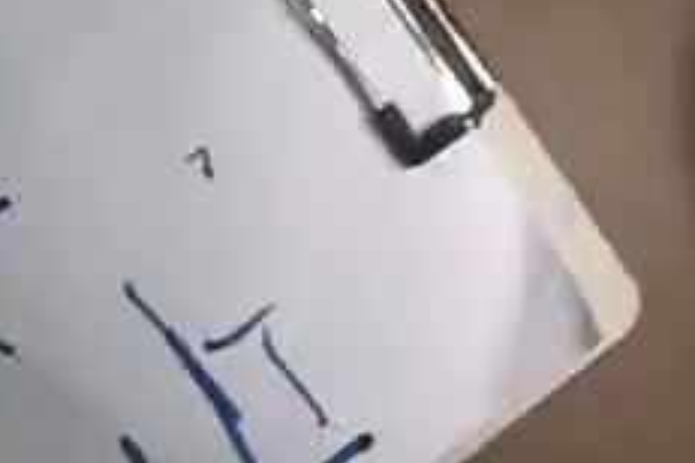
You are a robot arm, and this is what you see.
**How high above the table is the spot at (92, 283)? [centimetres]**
around 0.0 centimetres

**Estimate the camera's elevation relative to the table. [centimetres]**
around 26.6 centimetres

